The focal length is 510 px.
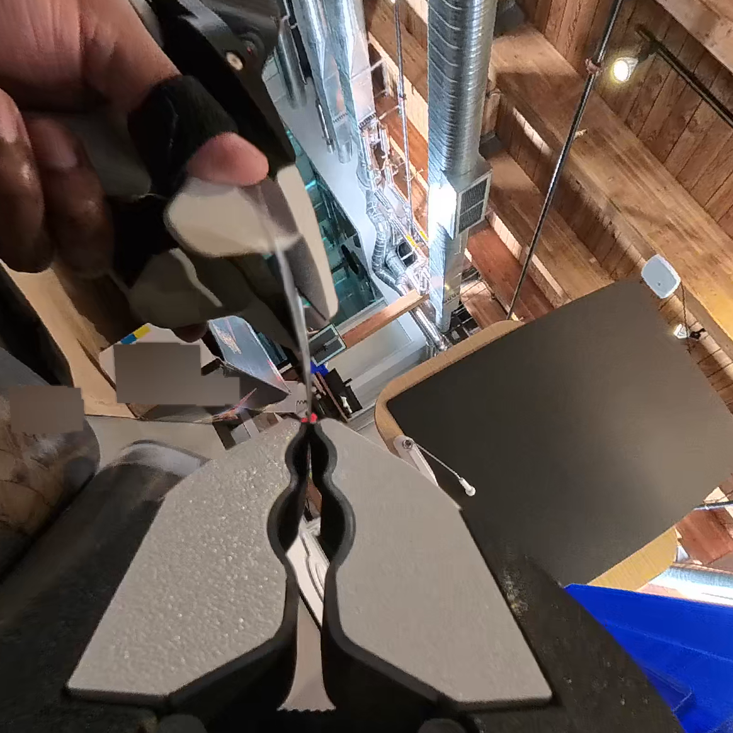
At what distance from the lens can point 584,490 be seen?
0.59 metres

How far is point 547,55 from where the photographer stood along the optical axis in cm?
414.2

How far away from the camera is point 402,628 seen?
0.222 feet

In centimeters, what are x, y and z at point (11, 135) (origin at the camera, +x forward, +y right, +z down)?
(15.3, -10.5, -6.5)

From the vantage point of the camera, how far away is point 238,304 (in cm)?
21.5

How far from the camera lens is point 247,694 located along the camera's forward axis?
0.06 meters

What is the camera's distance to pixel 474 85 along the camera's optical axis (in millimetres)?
3809

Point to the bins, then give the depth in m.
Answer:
(690,659), 0.201 m

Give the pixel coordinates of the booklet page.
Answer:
(300, 312)

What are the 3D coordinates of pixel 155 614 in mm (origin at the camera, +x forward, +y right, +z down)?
(65, -31, 36)

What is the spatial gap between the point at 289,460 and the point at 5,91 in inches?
6.15

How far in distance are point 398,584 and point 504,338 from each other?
1.961 feet

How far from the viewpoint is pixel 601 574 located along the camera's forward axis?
1.817 ft

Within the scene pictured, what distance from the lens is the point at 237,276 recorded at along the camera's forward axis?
0.21m
